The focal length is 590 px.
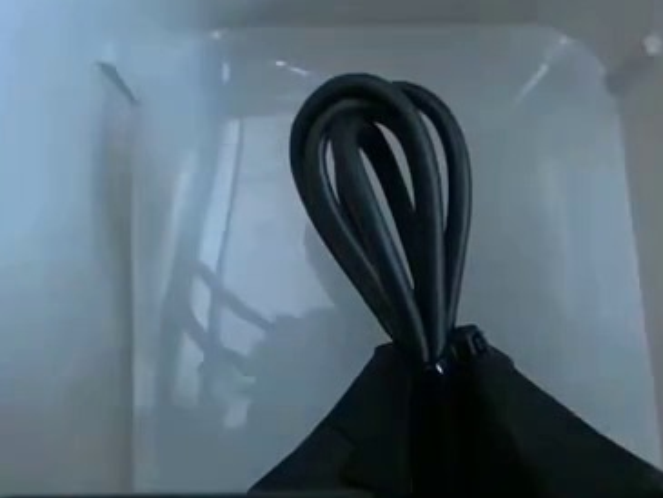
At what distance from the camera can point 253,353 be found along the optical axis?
0.443 feet

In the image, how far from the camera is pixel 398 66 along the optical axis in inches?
5.74

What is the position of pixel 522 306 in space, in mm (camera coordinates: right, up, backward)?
(44, -13, -134)

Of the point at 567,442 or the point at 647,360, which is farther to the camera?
the point at 647,360

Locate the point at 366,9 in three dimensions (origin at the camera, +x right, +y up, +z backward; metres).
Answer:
(0.009, 0.057, -0.144)

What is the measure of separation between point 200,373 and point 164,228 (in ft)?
0.113

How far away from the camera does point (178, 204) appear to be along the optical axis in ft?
0.465

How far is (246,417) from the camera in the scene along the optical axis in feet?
0.435

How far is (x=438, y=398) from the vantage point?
0.093 metres

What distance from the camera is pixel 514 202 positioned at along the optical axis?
0.454 ft

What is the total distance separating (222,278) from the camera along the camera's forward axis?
0.139 metres

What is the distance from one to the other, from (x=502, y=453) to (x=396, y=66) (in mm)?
105

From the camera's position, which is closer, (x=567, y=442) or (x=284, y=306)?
(x=567, y=442)

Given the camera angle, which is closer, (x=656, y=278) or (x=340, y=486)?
(x=340, y=486)

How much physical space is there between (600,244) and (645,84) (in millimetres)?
40

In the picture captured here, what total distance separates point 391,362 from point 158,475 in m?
0.066

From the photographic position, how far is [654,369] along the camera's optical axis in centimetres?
13.3

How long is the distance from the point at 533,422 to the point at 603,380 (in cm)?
7.2

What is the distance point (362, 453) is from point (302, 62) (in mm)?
106

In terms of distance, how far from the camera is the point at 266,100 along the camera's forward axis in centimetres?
14.5

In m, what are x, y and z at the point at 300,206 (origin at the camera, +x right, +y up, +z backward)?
(-0.007, 0.010, -0.141)
